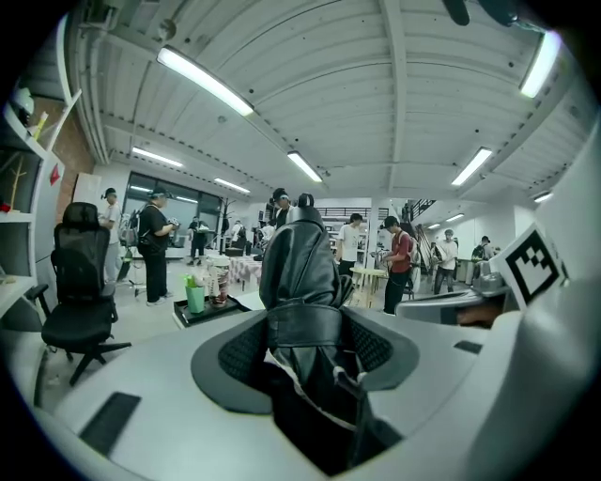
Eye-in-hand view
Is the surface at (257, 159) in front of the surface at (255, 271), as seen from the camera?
no
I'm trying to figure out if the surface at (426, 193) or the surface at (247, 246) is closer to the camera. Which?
the surface at (247, 246)
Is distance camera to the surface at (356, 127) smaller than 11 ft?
yes
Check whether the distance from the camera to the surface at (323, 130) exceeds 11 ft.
no
